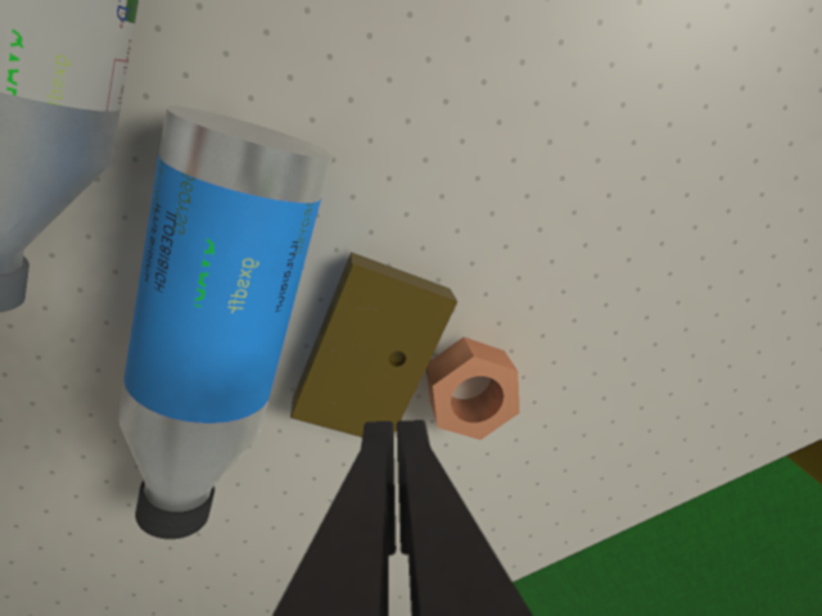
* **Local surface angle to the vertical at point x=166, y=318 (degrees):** 64
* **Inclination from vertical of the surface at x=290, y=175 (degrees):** 54
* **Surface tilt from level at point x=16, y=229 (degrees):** 60
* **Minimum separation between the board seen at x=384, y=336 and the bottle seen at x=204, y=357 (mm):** 13
